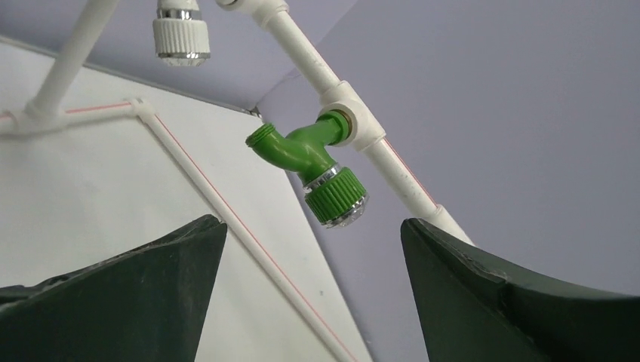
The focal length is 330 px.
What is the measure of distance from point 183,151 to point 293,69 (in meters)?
0.44

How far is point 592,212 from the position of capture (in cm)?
51.8

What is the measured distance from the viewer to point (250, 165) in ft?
2.63

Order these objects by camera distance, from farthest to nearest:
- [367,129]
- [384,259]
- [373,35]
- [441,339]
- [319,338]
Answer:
[373,35], [384,259], [319,338], [367,129], [441,339]

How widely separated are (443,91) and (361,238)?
1.211ft

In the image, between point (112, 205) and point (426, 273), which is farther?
point (112, 205)

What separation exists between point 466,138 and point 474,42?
0.19 metres

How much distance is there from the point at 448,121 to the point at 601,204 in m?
0.29

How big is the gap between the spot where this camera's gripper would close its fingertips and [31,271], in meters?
0.41

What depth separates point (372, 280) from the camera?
29.18 inches

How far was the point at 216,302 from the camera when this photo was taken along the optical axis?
0.53 metres

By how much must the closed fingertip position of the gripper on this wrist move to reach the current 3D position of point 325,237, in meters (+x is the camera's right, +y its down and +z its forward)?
(0.023, 0.129, 0.674)

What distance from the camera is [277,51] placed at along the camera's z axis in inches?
33.41

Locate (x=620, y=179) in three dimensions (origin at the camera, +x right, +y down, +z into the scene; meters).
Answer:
(0.471, 0.001, 0.500)

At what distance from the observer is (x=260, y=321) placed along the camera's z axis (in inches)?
22.49

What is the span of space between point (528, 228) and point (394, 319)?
0.33 m

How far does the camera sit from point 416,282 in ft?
0.41

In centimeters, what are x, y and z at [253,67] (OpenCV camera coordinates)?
(-16.9, -29.8, 86.4)

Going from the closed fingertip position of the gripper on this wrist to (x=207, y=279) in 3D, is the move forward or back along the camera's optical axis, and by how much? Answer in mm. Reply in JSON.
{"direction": "back", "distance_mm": 25}

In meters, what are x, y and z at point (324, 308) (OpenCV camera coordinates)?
(0.016, 0.281, 0.709)

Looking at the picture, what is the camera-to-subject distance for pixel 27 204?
408 millimetres

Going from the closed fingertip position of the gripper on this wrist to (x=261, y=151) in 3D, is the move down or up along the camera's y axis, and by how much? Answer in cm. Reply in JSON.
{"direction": "up", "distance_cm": 3.5}

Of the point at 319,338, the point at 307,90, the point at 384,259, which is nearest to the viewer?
the point at 319,338

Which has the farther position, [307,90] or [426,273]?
[307,90]

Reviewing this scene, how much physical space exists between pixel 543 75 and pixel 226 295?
67.0 centimetres

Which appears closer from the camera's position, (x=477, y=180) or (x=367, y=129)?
(x=367, y=129)

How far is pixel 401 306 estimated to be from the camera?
697mm
